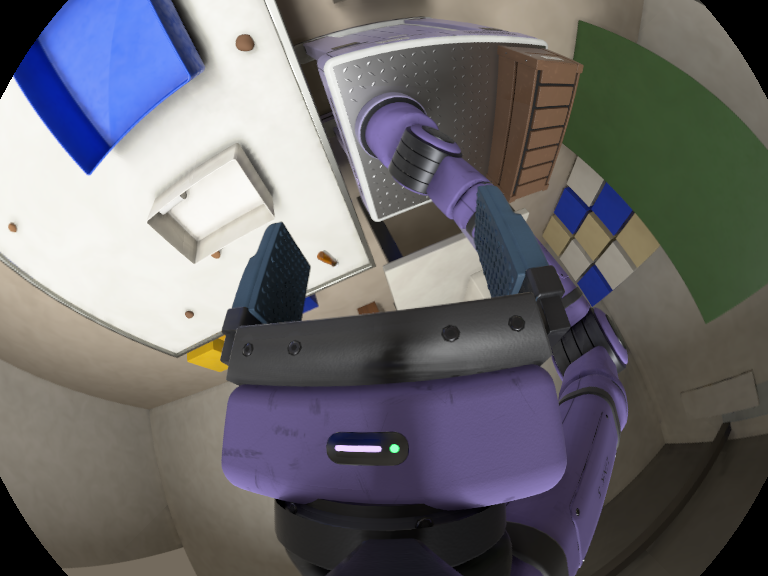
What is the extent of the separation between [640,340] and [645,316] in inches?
19.82

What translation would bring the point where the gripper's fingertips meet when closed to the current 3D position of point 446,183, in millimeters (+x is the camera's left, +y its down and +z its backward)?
(-109, -151, -285)

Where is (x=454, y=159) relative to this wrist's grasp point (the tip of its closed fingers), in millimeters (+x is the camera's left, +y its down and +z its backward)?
(-129, -204, -290)

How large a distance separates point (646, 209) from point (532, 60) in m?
2.08

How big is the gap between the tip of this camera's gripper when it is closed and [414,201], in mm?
792

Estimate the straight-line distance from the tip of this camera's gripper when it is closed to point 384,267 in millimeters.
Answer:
1407

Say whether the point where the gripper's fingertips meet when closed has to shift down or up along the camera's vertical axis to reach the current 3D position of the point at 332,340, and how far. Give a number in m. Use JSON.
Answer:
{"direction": "down", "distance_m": 0.044}

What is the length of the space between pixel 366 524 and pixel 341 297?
3.12 meters

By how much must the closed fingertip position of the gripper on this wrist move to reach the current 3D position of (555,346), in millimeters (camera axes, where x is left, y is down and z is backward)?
(-249, 114, -182)

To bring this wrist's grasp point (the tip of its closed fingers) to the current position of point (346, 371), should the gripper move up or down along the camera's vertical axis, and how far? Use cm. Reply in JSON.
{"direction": "down", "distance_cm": 5.1}

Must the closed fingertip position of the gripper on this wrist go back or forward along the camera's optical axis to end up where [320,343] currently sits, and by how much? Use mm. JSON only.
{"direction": "back", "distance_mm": 59}

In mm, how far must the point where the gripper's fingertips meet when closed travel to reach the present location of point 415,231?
2527

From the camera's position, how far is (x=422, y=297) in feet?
6.62

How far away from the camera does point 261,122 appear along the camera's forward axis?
0.58m

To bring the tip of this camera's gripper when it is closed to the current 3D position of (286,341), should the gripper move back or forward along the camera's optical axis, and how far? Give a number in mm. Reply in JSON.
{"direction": "back", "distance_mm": 57}

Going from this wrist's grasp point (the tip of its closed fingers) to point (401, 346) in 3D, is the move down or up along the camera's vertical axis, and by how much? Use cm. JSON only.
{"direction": "down", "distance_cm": 4.4}

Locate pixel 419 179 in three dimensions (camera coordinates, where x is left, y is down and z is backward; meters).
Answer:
(-0.068, -0.208, -0.461)

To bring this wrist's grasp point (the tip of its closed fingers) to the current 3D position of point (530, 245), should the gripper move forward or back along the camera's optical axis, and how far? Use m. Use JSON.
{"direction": "back", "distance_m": 0.048}

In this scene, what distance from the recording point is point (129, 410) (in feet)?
11.15

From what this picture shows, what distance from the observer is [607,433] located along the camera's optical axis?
115mm
